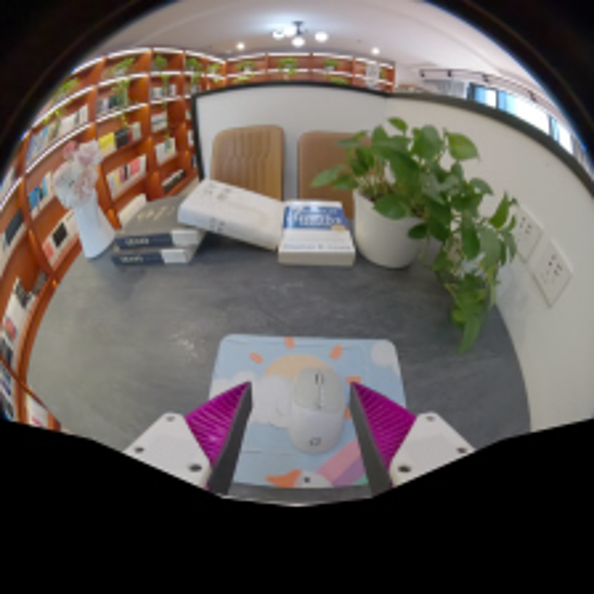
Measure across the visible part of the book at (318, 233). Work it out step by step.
Physical size: about 12.8 cm
Endpoints: (285, 233), (348, 233)
Apparent size = 348 - 285 = 63 px
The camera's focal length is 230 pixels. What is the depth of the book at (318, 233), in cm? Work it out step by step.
Distance = focal length * physical size / apparent size = 230 * 12.8 / 63 = 46.7 cm
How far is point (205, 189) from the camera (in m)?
0.439
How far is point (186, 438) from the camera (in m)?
0.076
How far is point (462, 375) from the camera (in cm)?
27.8
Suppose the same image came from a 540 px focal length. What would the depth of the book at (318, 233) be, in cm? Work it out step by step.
Distance = focal length * physical size / apparent size = 540 * 12.8 / 63 = 109.7 cm
